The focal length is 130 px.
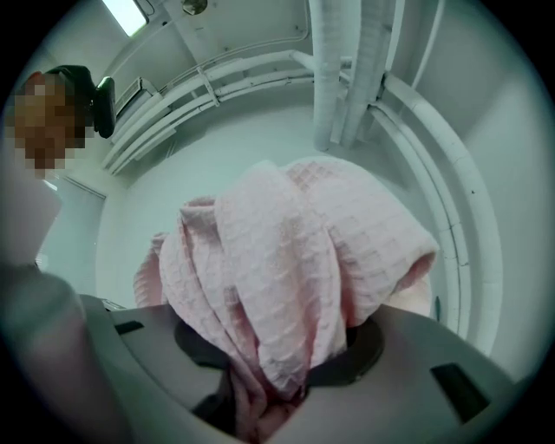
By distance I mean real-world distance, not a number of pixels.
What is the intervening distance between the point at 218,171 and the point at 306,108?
1032 millimetres

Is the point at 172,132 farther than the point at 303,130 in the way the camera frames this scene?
Yes

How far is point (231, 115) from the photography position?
1.21 meters

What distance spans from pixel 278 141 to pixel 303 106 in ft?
1.95

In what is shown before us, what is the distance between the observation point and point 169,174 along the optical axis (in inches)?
43.46

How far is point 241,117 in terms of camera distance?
1160 millimetres

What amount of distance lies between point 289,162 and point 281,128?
1.339 ft

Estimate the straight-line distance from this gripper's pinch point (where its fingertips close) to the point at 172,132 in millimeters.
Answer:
1957

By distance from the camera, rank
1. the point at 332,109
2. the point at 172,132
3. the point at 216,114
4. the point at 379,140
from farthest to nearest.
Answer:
the point at 216,114, the point at 172,132, the point at 379,140, the point at 332,109

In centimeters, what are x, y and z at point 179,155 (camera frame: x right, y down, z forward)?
(-111.3, -73.8, 117.3)

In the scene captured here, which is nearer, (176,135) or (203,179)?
(203,179)

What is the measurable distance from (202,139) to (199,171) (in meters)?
0.50

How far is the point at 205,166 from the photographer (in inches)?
39.76

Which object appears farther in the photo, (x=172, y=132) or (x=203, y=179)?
(x=172, y=132)

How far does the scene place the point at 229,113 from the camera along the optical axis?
1.25 m

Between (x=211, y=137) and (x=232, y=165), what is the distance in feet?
1.92

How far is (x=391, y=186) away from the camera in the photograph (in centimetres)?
70.6

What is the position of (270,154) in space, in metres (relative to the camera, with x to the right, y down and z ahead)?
(-0.057, -0.498, 0.918)

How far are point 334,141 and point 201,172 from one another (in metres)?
1.11

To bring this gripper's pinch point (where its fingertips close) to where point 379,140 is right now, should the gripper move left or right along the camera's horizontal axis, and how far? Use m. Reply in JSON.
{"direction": "right", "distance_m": 0.807}

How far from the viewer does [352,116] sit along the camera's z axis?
60.8cm

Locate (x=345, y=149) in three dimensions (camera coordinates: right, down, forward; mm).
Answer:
(493, -530, 837)

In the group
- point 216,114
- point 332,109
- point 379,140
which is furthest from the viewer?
point 216,114

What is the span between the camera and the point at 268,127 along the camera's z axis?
1028mm

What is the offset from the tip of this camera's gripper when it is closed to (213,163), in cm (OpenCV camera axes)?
(-54.5, -54.8, 89.5)

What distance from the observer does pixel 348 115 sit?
24.54 inches
